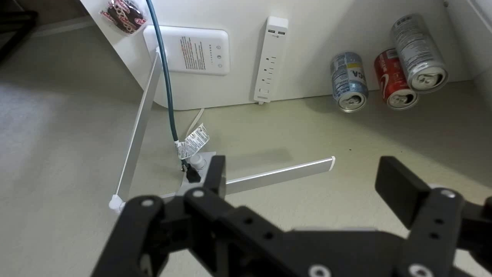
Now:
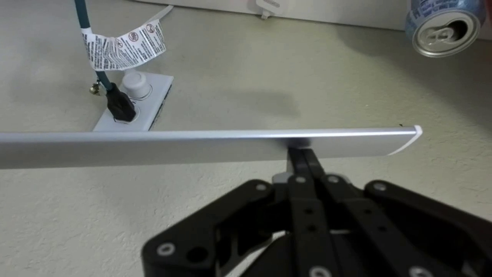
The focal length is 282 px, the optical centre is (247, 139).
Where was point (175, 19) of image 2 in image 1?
[207, 116]
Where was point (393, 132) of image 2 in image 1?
[321, 158]
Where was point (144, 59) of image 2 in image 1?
[200, 146]
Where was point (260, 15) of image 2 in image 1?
[257, 103]
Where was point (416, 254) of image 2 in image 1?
on the gripper
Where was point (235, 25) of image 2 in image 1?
[243, 112]
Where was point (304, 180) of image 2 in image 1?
on the gripper
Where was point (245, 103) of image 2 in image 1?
[260, 157]
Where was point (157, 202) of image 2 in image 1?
hidden
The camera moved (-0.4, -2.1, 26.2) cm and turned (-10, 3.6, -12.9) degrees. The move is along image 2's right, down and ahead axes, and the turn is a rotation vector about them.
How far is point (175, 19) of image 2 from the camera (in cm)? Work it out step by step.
Match in image 1: (207, 116)
Lens distortion: small
Corrected for the turn = (207, 116) rotated by (10, -3.6, 12.9) degrees = (199, 54)
Shift in y = 54 − 19 = 35 px
Pixels from centre = 54 − 139 = -85 px
Depth = (focal length × move down − pixels from centre × move ahead) / shift = (282 × (-2.1) − (-85) × 26.2) / 35 = (-592.2 − (-2227)) / 35 = 1634.8 / 35 = 46.7 cm
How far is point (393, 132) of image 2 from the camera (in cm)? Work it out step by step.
Match in image 1: (321, 158)
Lens distortion: small
Corrected for the turn = (321, 158) rotated by (10, -3.6, 12.9) degrees = (302, 123)
Shift in x = 302 − 393 = -91 px
Pixels from centre = 302 − 247 = 55 px
Depth = (focal length × move right − pixels from centre × move ahead) / shift = (282 × (-0.4) − 55 × 26.2) / (-91) = (-112.8 − 1441) / (-91) = -1553.8 / (-91) = 17.1 cm
